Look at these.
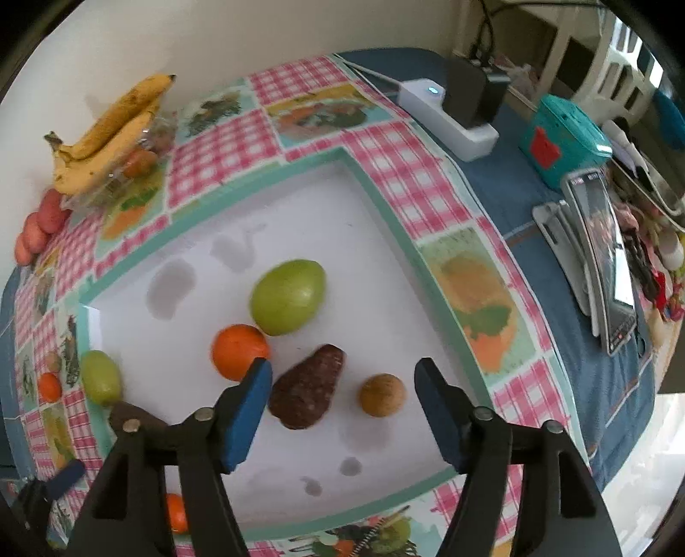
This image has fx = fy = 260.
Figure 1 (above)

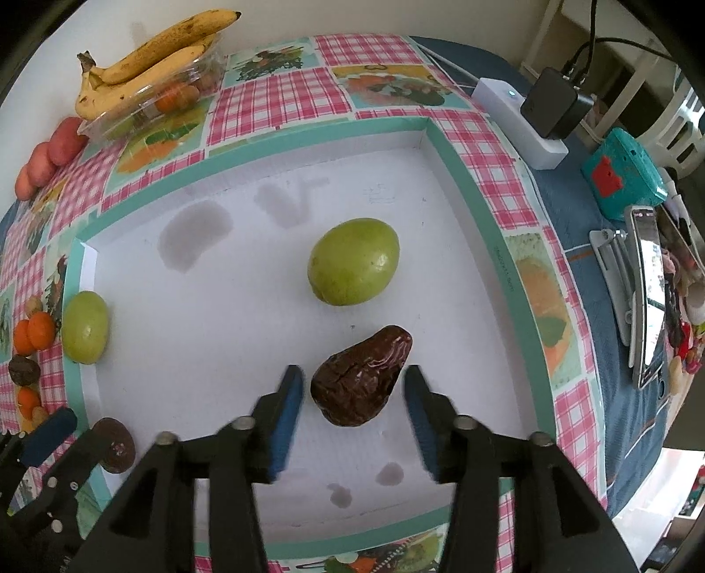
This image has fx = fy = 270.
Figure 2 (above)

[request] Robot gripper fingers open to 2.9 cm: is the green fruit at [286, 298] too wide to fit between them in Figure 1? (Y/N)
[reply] Y
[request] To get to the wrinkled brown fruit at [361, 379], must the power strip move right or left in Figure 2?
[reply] left
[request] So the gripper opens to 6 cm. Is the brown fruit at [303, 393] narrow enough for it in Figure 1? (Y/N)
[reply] Y
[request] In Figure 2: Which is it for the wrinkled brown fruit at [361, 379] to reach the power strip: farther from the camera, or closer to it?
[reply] farther
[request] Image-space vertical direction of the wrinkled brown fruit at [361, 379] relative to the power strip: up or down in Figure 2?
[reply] down
